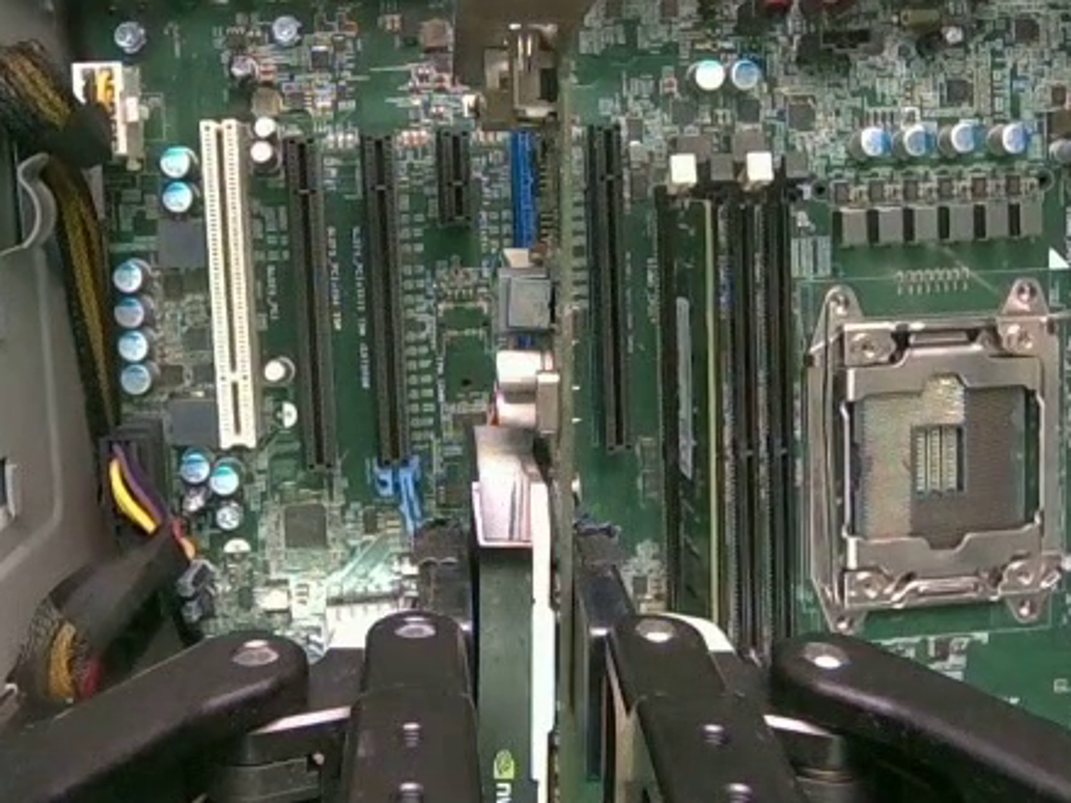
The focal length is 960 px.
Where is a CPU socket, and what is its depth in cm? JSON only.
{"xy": [935, 487], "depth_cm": 27.4}
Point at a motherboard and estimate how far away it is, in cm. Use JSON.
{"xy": [843, 217], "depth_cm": 26.7}
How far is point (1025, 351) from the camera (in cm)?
27.3
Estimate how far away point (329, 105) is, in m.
0.259
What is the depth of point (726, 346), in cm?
26.8
